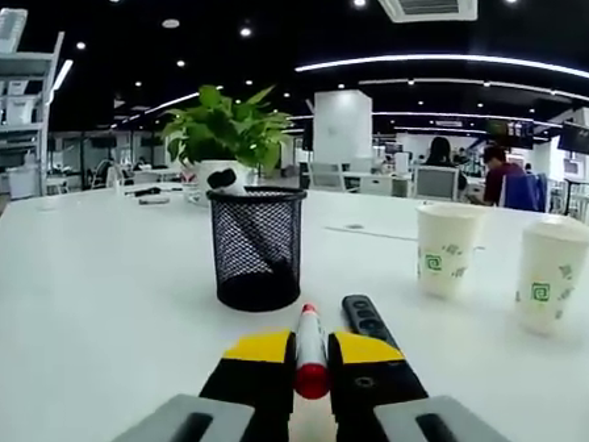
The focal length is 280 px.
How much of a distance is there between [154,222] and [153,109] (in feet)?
19.57

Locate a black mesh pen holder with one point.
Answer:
[257,246]

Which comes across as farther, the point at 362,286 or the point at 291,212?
the point at 362,286

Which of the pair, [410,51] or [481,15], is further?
[410,51]

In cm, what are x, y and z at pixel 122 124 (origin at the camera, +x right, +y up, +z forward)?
(-390.3, 212.8, 511.1)

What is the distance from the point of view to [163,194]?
1.05m

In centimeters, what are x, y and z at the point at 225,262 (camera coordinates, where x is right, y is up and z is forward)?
(-5.8, -3.5, 22.6)

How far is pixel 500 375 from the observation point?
0.12m

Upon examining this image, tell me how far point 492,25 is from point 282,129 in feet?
11.18

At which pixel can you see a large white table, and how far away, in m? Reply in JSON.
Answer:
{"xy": [97, 307], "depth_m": 0.198}

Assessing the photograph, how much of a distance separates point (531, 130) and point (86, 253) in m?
3.72

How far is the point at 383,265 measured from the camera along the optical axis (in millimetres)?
336

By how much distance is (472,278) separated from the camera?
27.5 centimetres

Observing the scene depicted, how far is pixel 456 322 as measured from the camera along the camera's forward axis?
0.19 meters

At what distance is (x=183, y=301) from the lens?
233 millimetres

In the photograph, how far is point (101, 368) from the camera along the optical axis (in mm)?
128

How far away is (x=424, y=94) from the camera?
5.07 metres

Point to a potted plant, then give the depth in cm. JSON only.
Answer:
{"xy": [222, 137], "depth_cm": 65.4}

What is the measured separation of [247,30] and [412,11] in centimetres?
221.0

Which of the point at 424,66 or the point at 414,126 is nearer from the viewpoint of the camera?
the point at 424,66
